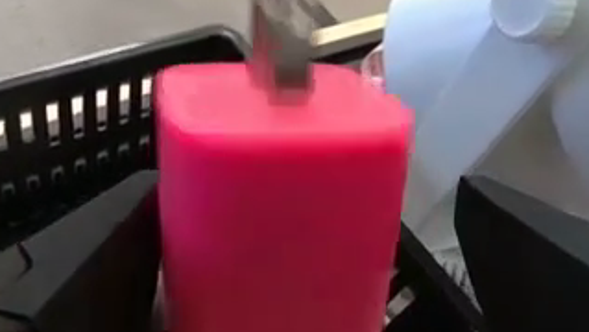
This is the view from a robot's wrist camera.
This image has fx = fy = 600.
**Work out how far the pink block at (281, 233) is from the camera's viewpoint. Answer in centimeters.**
~8.7 centimeters

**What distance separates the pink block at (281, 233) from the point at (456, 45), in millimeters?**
~94 millimeters

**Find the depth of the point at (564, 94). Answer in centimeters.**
~13.6 centimeters

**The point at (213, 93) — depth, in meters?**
~0.089 meters

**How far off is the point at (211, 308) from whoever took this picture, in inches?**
~3.5 inches

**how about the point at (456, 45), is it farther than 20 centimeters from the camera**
No

